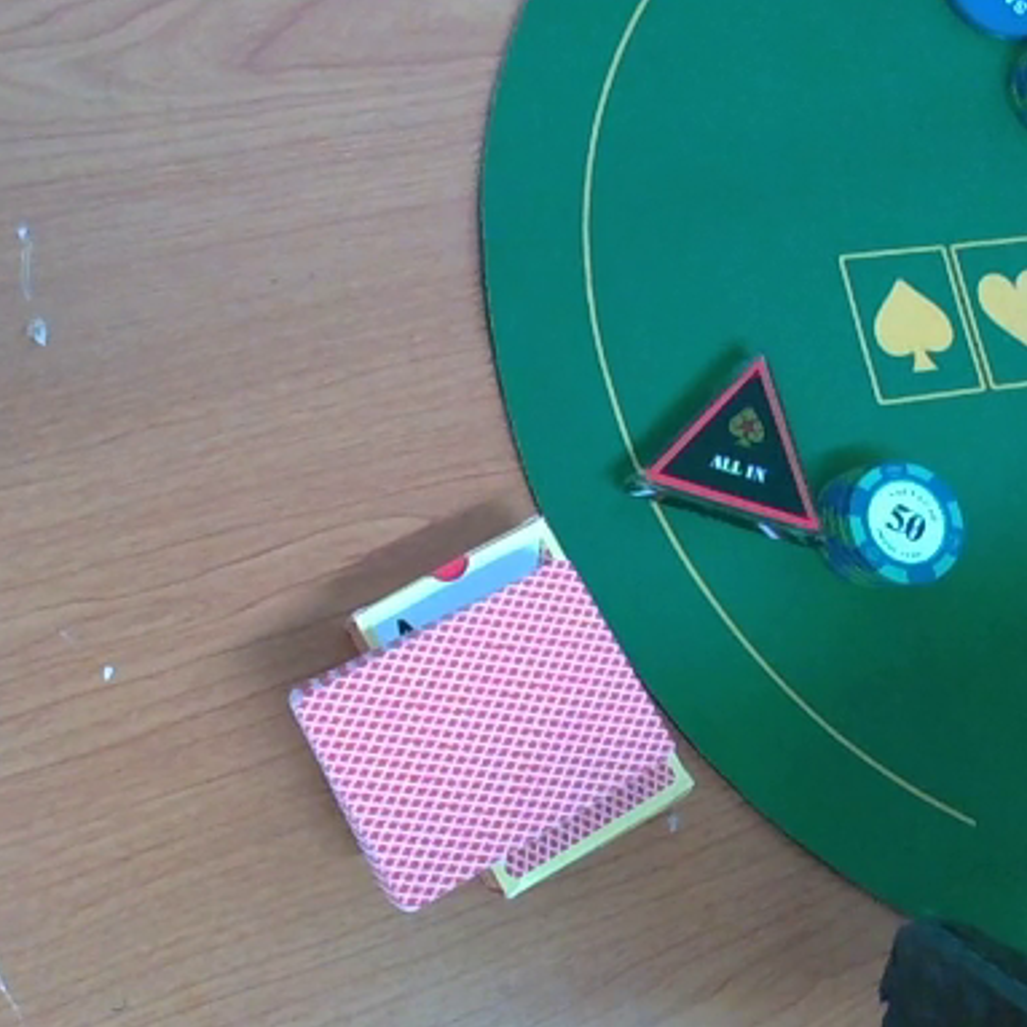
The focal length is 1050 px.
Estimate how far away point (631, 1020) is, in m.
0.309
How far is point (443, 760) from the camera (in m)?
0.284
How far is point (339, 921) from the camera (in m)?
0.302
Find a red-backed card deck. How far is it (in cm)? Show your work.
Location: (497, 730)
Endpoints: (345, 811), (629, 666)
Size in pixels = sqrt((629 - 345)^2 + (811 - 666)^2) = 319 px
Actual size ≈ 9.0 cm
Depth = focal length * actual size / size in pixels = 1050 * 9.0 / 319 = 29.6 cm
